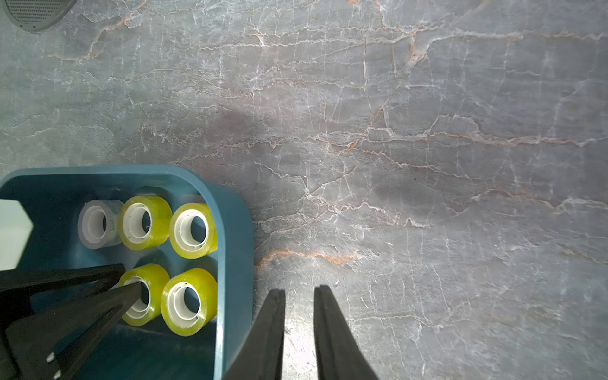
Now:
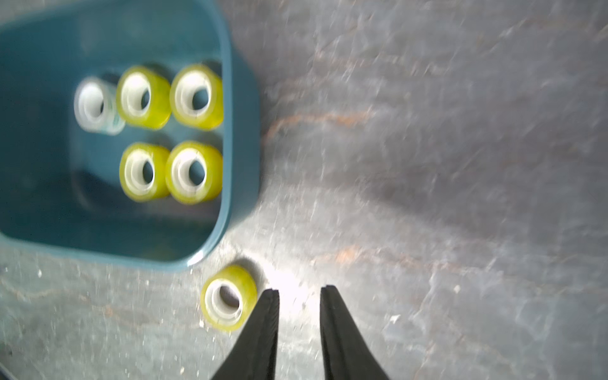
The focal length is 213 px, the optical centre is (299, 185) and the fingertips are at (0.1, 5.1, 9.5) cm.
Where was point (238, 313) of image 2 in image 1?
out of view
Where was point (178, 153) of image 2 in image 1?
[175, 284]
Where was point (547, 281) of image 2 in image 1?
out of view
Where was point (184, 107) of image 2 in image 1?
[183, 238]
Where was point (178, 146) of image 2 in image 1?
[175, 278]
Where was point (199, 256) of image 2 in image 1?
out of view
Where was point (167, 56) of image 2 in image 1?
[167, 185]
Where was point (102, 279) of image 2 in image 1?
out of view
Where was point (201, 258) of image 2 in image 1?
out of view
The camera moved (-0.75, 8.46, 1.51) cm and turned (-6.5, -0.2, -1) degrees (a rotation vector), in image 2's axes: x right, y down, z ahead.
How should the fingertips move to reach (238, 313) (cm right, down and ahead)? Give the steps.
In image 1: out of view, so can't triangulate
Depth by eye ~ 18.0 cm
Right of the camera ~ -5.2 cm
Down from the camera ~ 10.1 cm
From the fingertips = (right, down, depth) - fingertips = (-5.2, 10.1, 18.0) - (0.1, 5.1, 9.5) = (-5.3, 5.0, 8.5) cm
Is that point where the fingertips would close? no
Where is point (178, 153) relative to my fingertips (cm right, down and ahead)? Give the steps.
In image 1: (175, 284)
Lens distortion: small, but non-square pixels can throw off triangulation
Depth by eye ~ 18.5 cm
Right of the camera ~ -10.5 cm
Down from the camera ~ -2.6 cm
From the fingertips = (right, down, depth) - fingertips = (-10.5, -2.6, 18.5) - (0.1, 5.1, 9.5) = (-10.6, -7.7, 9.0) cm
Is that point where the fingertips would close? no
